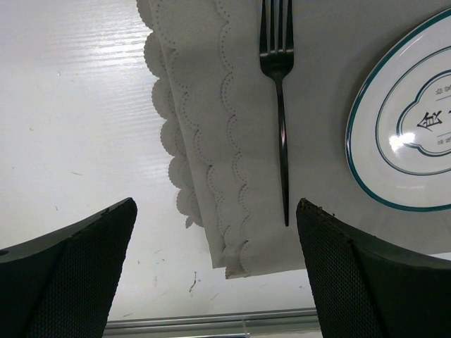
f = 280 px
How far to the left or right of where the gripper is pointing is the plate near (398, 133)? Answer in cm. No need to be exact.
right 16
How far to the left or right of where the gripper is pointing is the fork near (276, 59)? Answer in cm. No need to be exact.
right 5
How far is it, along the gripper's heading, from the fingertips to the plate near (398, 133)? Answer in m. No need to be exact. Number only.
0.10
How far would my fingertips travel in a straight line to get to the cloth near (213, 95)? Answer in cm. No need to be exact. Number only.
11
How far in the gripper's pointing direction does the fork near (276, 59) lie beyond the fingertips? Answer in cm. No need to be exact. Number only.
12
